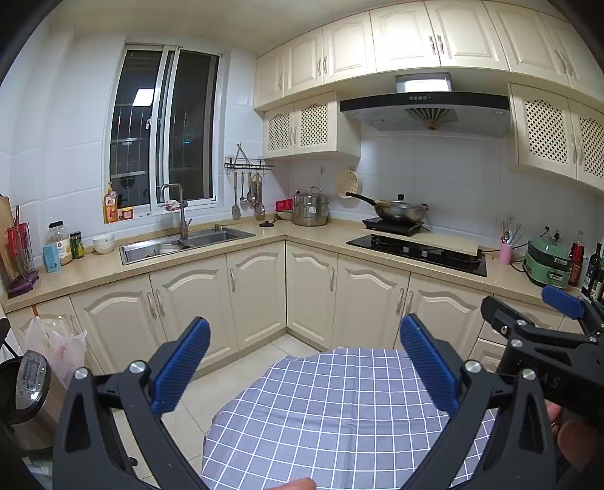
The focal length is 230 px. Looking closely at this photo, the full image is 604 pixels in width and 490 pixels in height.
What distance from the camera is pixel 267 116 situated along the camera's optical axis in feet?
5.735

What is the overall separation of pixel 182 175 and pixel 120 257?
2.713 feet

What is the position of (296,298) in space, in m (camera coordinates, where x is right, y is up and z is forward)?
(-0.044, -0.310, 1.530)

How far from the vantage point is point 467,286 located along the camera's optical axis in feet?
2.571

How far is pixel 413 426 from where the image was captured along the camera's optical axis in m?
0.308

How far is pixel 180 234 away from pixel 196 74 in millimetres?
1306

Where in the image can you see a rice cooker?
(28, 392)

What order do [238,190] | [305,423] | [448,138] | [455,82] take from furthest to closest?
1. [238,190]
2. [448,138]
3. [455,82]
4. [305,423]

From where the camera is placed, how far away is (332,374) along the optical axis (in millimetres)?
473

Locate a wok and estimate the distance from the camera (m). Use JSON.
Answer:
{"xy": [396, 209], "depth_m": 1.161}

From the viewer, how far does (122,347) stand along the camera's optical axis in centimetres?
80.3

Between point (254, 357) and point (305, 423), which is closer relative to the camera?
point (305, 423)

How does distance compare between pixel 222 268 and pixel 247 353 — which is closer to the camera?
pixel 222 268

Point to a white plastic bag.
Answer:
(53, 347)

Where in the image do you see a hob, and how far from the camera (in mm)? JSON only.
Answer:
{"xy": [415, 251], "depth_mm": 1054}

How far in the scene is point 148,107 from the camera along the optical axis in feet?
3.783

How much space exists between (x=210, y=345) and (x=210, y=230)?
2.629 feet

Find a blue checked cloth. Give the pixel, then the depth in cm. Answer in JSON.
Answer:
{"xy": [332, 415], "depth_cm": 36.3}

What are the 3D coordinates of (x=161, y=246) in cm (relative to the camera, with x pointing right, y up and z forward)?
(-83.6, 3.3, 118.0)

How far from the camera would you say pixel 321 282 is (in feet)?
4.431

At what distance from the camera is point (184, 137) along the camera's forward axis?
1.424 meters

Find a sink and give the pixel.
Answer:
(185, 243)

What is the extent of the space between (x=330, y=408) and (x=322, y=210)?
1.515m
